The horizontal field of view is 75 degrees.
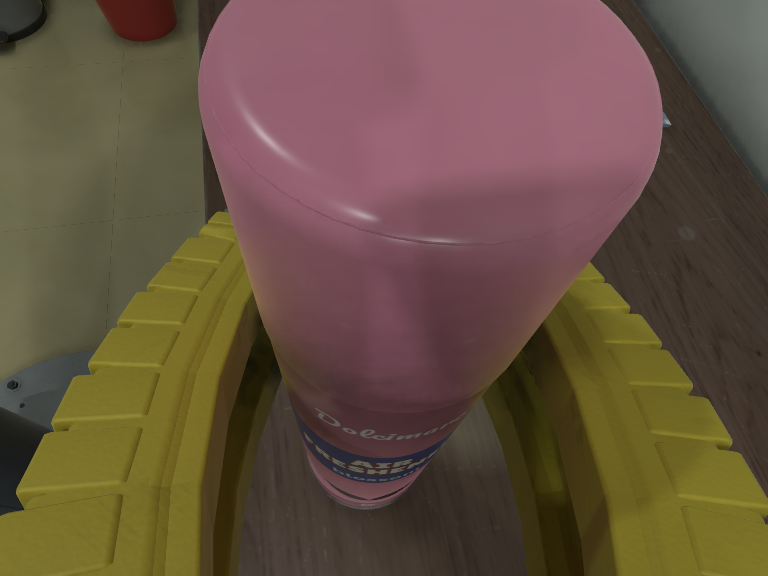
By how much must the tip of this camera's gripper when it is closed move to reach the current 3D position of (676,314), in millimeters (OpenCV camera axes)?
(193, 16, 184)

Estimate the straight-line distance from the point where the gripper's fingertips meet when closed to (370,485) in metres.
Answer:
0.069

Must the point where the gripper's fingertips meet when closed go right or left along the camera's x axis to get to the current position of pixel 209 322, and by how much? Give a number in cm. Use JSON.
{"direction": "left", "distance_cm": 3.3}

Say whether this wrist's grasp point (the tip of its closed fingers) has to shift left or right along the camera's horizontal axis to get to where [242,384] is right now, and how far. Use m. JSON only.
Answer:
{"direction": "left", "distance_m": 0.035}

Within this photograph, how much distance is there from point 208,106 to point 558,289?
0.045 metres

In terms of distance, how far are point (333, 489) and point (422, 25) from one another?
0.613ft

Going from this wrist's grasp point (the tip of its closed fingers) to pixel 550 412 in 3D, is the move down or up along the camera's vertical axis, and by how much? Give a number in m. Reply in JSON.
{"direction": "down", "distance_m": 0.023}

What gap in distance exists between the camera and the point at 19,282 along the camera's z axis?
116.8cm

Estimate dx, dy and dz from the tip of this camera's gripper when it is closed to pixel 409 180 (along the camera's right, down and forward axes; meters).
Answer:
(0.002, -0.011, -0.100)

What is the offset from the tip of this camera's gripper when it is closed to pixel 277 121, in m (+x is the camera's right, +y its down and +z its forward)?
(-0.011, -0.018, -0.097)

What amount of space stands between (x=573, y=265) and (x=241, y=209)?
0.037m

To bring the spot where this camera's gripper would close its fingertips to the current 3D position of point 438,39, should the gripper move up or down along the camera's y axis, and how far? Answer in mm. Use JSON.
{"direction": "up", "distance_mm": 30}

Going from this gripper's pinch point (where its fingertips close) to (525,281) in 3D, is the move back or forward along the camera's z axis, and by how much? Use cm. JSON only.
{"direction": "back", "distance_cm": 9.5}

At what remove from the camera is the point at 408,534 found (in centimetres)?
25.7

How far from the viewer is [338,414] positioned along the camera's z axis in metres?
0.099

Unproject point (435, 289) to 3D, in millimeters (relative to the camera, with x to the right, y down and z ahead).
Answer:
(5, 0, 50)

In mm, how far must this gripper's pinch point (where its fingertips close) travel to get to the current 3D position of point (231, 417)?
55

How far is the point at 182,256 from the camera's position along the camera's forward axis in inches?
4.41

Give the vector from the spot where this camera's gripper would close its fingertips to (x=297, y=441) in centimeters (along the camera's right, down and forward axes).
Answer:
(-4.7, 8.2, 12.7)

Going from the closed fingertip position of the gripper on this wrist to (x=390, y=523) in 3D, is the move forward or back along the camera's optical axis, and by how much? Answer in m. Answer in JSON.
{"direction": "forward", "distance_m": 0.112}
